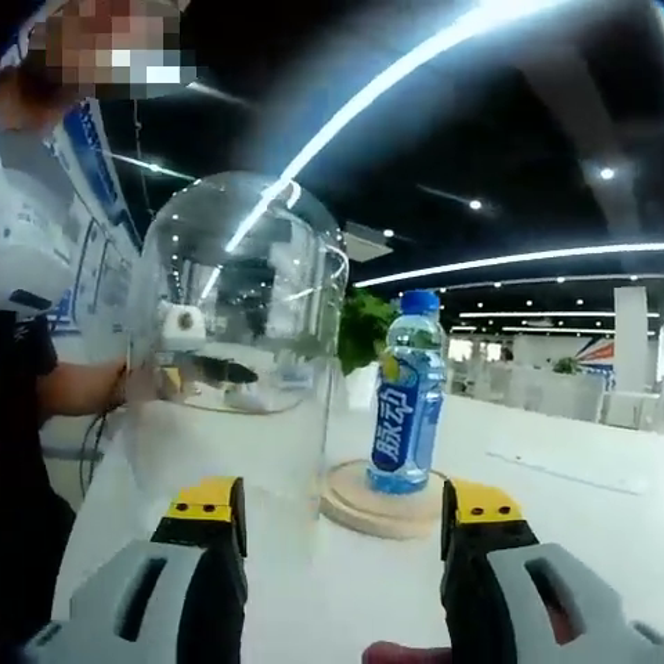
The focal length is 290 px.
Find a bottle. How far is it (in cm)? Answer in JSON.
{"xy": [411, 363], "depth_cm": 26.7}
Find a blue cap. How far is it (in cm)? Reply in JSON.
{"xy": [418, 303], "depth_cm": 28.3}
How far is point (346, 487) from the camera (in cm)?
27.1
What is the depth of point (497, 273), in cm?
437.5
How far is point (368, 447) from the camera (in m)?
0.46
